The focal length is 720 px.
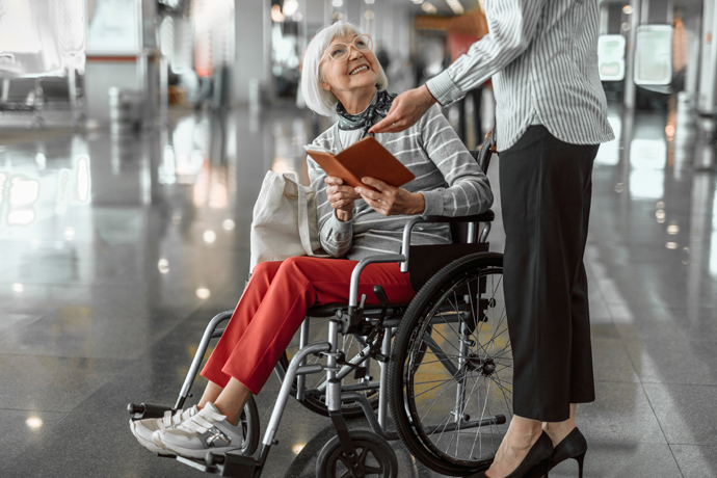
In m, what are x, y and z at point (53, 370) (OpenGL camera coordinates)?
(-1.13, -0.49, -2.67)

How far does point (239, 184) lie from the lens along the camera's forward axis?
7.31m

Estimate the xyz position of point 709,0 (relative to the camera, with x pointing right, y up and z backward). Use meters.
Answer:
(8.50, 5.78, -17.52)

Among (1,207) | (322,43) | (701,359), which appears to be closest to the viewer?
(322,43)

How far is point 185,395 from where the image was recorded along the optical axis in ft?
6.03

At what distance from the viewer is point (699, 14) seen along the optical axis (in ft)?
68.1

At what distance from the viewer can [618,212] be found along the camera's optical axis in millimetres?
5902

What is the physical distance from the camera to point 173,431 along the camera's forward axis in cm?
167

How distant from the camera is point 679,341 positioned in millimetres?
2994

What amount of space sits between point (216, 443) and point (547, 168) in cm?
98

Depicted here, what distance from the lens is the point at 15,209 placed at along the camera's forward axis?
5.83m

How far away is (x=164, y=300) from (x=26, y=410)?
125 centimetres

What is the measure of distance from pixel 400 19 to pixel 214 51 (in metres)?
25.9

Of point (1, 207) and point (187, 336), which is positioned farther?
point (1, 207)

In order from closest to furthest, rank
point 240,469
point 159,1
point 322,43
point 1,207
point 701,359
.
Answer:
point 240,469 → point 322,43 → point 701,359 → point 1,207 → point 159,1

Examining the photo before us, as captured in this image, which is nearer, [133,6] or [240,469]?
[240,469]

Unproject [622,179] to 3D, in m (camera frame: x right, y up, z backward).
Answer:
(2.86, 0.65, -7.82)

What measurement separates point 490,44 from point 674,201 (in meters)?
5.52

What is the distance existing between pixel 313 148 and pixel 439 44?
44755 mm

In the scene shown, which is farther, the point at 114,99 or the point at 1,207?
the point at 114,99

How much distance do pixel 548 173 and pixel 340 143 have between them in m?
0.71

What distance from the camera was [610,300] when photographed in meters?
3.54

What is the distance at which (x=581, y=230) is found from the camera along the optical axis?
66.2 inches
